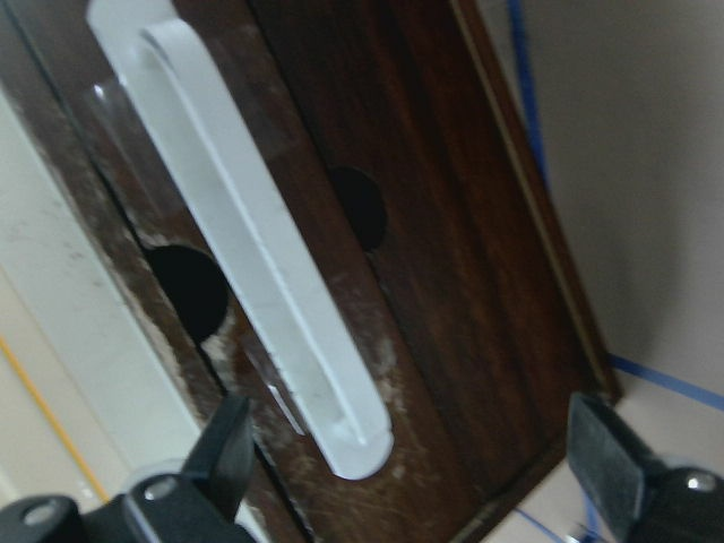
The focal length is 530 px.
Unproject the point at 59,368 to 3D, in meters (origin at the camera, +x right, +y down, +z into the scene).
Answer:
(-0.109, 0.035, 0.185)

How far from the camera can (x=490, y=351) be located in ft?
0.867

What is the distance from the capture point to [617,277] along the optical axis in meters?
0.280

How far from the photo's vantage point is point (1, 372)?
0.580ft

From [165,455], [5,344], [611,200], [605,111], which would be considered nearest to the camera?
[5,344]

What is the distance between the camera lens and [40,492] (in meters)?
0.181

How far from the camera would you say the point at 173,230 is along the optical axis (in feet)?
0.650

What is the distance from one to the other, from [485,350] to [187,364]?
0.464ft

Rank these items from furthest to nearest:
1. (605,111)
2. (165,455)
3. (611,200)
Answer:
(611,200) → (605,111) → (165,455)

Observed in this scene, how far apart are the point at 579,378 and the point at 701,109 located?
151 millimetres

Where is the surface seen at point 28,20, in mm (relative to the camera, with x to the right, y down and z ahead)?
(-115, -84, 177)

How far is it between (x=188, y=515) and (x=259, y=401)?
12.6 cm

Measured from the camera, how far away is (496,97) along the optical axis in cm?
26.6

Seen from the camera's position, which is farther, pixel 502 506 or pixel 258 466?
pixel 502 506

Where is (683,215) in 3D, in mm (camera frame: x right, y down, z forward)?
(138, -24, 233)

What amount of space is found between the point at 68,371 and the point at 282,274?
0.273 feet

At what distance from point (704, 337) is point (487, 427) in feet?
0.372

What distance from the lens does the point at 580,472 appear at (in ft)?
0.425

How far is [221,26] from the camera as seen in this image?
206 mm

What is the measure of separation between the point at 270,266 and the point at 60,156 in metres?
0.081

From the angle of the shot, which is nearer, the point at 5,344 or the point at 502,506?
the point at 5,344

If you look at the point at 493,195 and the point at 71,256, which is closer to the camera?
the point at 71,256

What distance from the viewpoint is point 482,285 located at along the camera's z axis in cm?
26.2
